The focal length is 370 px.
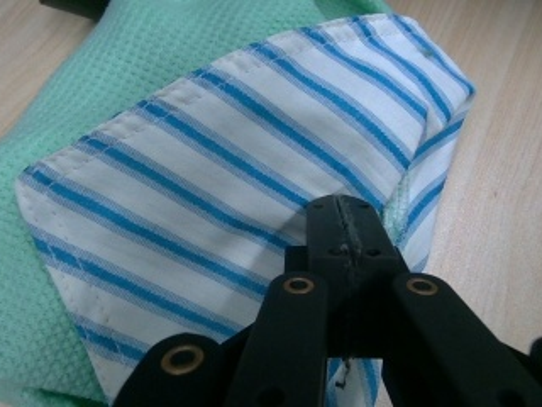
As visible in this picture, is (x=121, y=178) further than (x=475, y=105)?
No

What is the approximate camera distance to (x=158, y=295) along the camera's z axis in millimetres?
96

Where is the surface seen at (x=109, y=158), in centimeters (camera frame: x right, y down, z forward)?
(-4.2, -1.2, 10.0)

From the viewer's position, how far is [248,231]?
0.103m

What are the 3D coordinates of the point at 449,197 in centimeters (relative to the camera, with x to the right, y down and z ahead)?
(6.6, -0.2, 12.9)

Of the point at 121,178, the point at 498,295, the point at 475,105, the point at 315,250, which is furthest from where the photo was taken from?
the point at 475,105

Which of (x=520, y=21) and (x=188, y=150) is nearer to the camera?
(x=188, y=150)

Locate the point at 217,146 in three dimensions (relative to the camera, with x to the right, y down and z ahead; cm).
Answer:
(-1.5, -1.6, 10.4)

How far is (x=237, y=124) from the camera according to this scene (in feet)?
0.345

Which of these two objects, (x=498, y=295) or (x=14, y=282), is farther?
(x=498, y=295)

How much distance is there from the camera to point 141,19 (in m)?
0.114

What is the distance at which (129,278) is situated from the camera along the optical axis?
9.6 cm

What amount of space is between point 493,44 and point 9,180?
0.595 ft

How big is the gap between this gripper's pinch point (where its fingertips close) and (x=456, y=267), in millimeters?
48

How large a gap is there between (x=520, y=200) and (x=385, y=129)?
0.221ft

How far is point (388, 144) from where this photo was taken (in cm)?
10.6

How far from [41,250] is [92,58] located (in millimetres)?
57

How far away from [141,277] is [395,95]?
0.090 meters

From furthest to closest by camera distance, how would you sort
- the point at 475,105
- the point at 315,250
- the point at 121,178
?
the point at 475,105
the point at 121,178
the point at 315,250

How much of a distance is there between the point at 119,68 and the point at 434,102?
0.324 ft

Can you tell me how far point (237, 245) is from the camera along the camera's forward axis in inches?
3.99

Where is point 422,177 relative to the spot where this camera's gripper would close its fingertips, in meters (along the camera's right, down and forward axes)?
(0.028, -0.016, 0.001)

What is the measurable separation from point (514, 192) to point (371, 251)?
0.290 feet

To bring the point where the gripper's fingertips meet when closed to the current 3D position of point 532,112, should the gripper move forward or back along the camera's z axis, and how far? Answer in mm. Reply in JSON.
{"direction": "forward", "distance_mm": 28}

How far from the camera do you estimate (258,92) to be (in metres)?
0.103

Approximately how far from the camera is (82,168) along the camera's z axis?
0.327ft

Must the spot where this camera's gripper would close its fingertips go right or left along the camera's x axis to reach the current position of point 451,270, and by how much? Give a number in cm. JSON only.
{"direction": "right", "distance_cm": 4.2}
